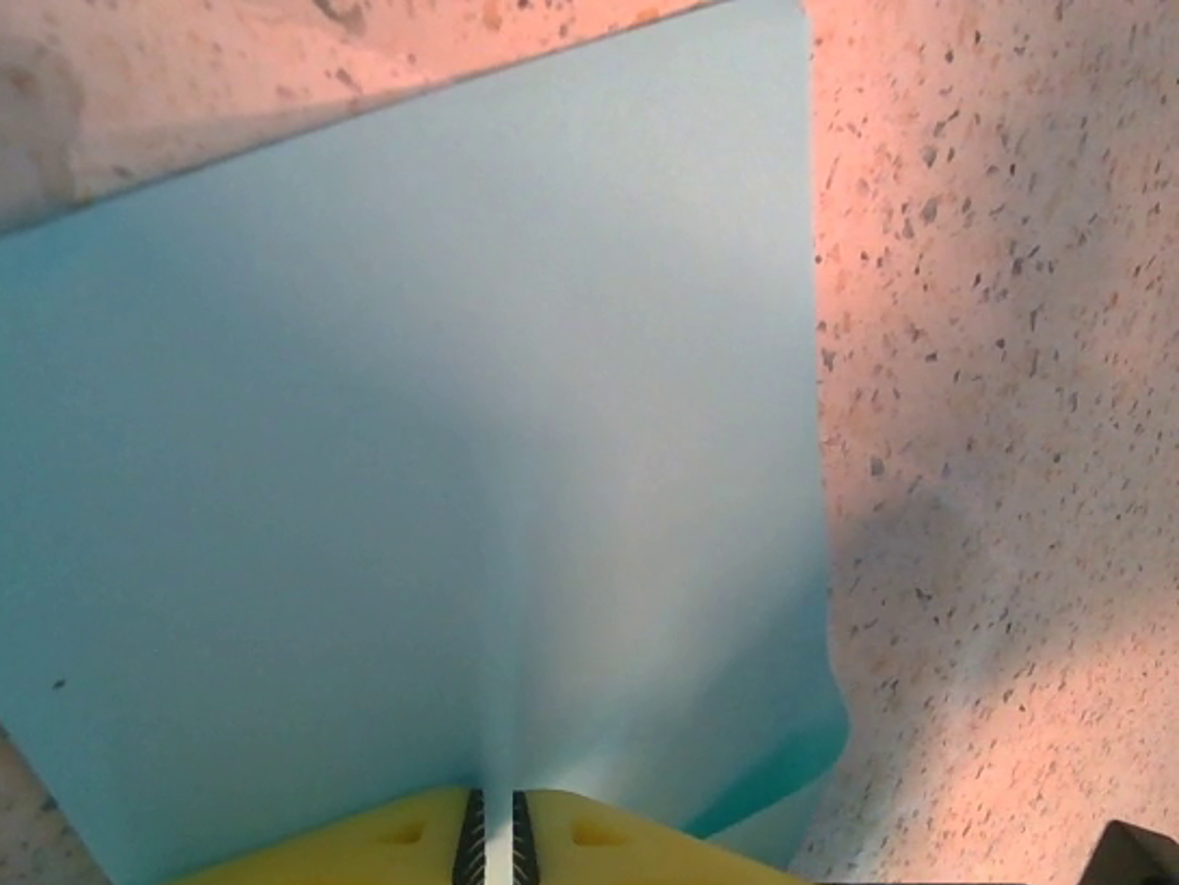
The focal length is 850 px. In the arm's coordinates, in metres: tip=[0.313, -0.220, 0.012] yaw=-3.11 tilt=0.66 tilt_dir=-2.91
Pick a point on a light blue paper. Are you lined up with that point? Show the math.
Light blue paper: pixel (345, 470)
Where the gripper would land, going straight down: (484, 815)
Offset right in the image ≈ -0.014 m
Offset up in the image ≈ 0.042 m
Image right, in the arm's axes = (cos(yaw), sin(yaw)) = (cos(-3.11), sin(-3.11)) = (-1.000, -0.032)
Image up, in the arm's axes = (-sin(yaw), cos(yaw)) = (0.032, -1.000)
Move = offset right × image right + offset up × image up = -0.014 × (-1.000, -0.032) + 0.042 × (0.032, -1.000) = (0.015, -0.042) m
Goal = tip + move = (0.313, -0.220) + (0.015, -0.042) = (0.328, -0.262) m
Length of the move = √(0.015² + (-0.042)²) = 0.045 m
Lined up (within 0.02 m)? 0.045 ≥ 0.02, so no
